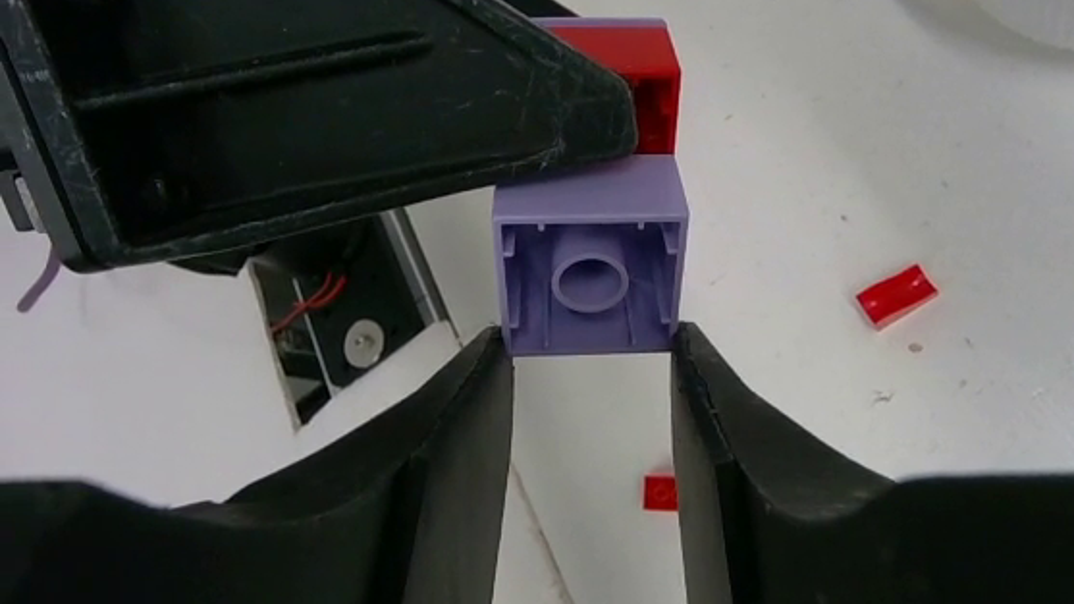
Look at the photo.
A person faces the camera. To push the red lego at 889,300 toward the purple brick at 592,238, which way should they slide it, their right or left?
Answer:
Right
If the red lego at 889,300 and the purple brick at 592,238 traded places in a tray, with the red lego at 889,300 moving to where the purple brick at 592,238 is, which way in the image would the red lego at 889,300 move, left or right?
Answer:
Left
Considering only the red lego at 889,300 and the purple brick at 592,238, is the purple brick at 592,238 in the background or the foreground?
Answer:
The foreground
